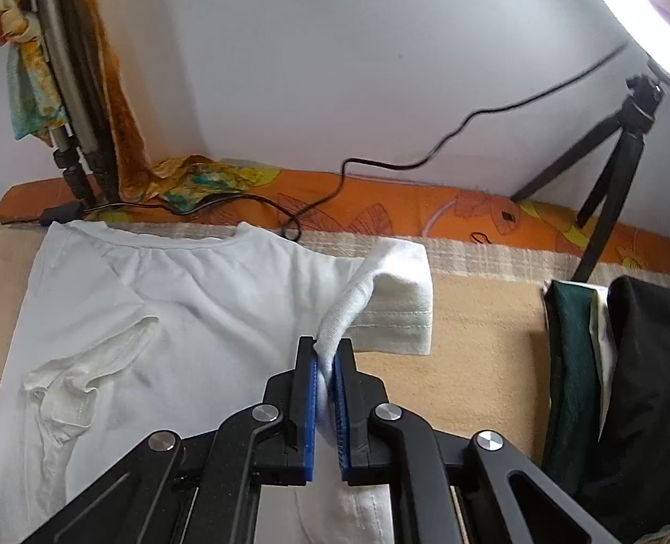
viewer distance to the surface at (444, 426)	19 centimeters.
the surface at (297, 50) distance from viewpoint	22 centimeters.
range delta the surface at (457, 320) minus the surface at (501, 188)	-8 centimeters.
